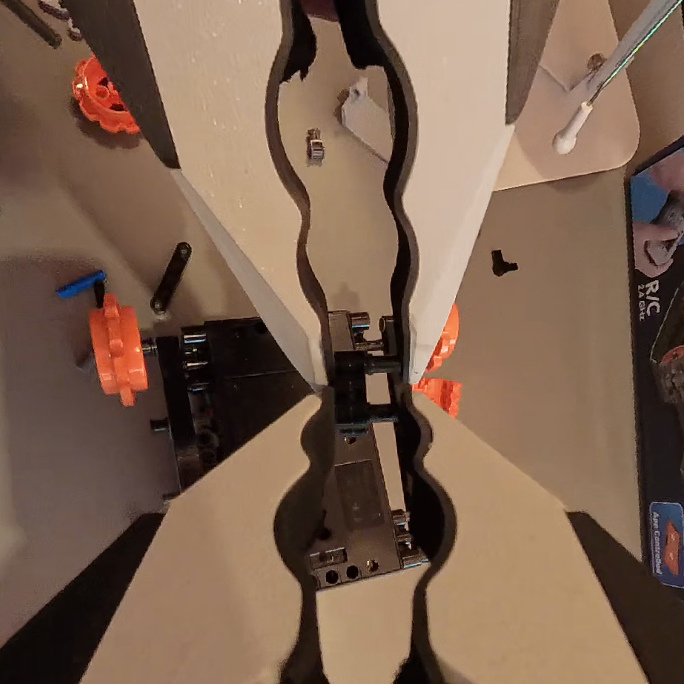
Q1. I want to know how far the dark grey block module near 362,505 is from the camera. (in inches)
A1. Roughly 8.6 in

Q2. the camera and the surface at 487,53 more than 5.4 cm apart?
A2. Yes

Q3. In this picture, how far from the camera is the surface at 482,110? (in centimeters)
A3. Roughly 12.7 cm

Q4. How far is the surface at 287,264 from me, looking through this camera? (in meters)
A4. Roughly 0.135 m

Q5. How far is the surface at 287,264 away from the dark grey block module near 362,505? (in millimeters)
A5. Roughly 115 mm

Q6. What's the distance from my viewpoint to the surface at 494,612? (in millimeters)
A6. Roughly 71 mm

